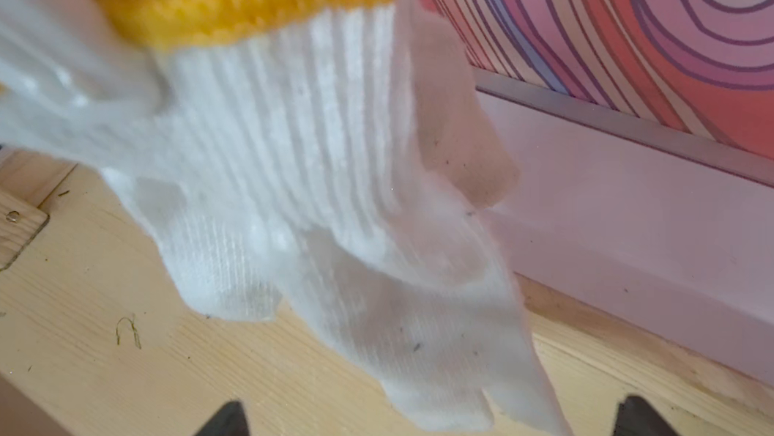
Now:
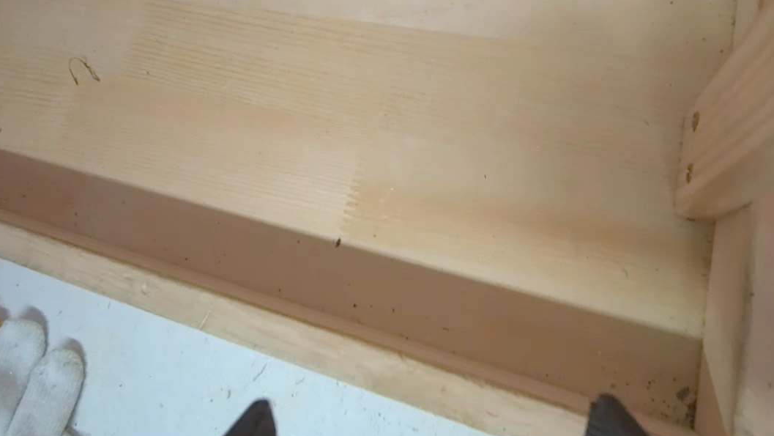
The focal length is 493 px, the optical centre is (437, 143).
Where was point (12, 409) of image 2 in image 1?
out of view
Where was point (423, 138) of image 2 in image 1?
out of view
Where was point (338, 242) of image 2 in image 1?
out of view
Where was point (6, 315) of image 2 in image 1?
out of view
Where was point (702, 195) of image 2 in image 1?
out of view
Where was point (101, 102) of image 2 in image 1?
[135, 374]
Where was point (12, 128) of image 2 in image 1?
[41, 372]
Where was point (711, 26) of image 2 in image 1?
out of view
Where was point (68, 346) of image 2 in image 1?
out of view
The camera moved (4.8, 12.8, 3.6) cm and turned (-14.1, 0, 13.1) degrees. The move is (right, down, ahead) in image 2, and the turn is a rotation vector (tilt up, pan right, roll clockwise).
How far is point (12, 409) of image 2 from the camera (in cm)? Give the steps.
In image 1: out of view, so can't triangulate
Depth by eye ≈ 27.2 cm
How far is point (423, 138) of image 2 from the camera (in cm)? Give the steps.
In image 1: out of view, so can't triangulate
Depth by eye ≈ 26.7 cm
